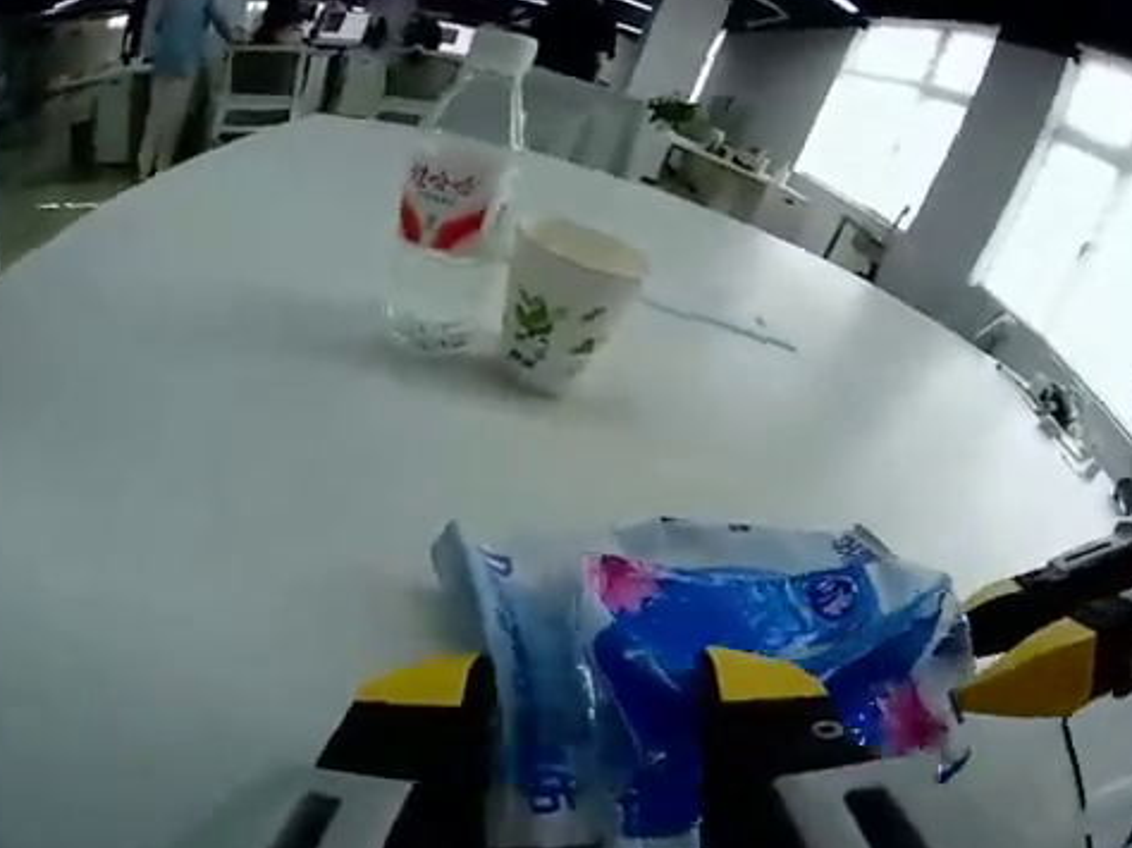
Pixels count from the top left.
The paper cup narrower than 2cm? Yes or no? No
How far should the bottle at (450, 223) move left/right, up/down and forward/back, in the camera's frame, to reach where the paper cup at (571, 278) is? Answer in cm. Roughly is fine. 6cm to the right / 3cm down / 1cm forward
